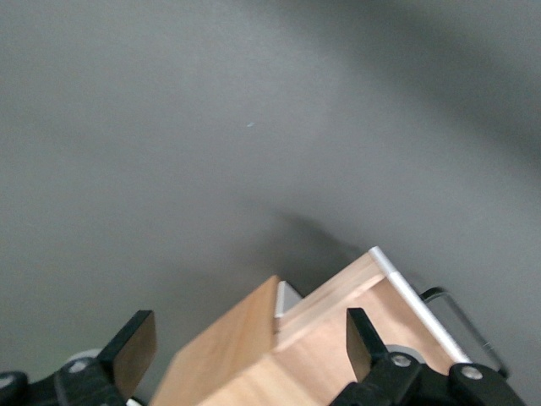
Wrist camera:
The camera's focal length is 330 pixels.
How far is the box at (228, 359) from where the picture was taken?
About 42.6 cm.
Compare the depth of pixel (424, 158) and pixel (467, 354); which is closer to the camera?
The nearer one is pixel (424, 158).
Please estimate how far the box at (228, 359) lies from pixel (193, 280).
Straight line: 19.0 cm.
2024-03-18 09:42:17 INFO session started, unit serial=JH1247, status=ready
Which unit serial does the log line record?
JH1247
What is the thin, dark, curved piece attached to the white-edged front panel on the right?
A handle
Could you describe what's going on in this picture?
A small light-wood piece of furniture with an open drawer sits on a plain grey surface near the bottom of the view. Black gripper fingers reach in from the lower edge, and soft shadows fall across the grey background.
